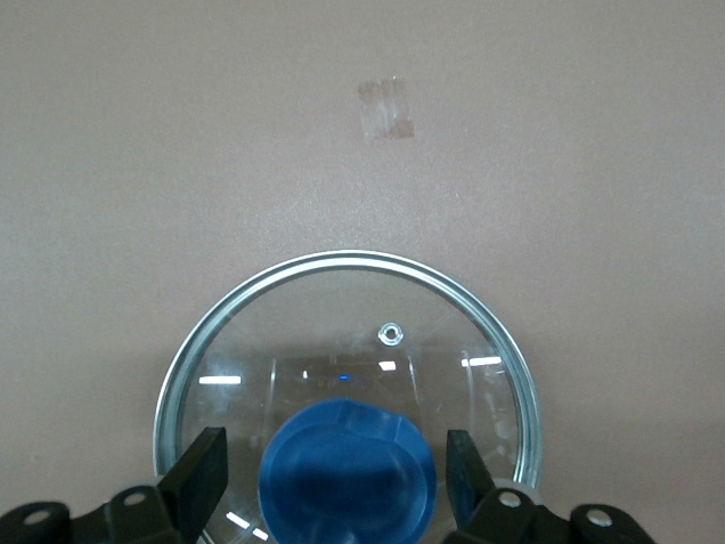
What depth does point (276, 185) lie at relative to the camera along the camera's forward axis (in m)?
0.204

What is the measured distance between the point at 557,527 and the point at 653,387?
0.135 metres

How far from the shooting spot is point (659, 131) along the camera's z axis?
0.210 meters

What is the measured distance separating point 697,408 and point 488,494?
15.6 centimetres

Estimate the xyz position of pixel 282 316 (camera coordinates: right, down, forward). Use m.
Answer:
(-0.037, 0.020, 0.201)

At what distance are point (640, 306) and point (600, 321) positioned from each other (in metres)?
0.021

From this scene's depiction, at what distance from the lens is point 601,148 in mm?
209

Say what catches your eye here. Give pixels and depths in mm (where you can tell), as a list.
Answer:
- glass lid (349, 374)
- blue knob (349, 476): 147 mm

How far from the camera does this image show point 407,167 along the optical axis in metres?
0.206

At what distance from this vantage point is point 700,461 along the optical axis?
8.00 inches

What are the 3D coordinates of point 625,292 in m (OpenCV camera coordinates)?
(0.124, 0.010, 0.206)

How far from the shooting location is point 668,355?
0.205 meters

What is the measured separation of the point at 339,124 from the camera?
206 mm

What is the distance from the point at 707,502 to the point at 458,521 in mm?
154

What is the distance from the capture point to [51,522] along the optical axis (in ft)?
0.319
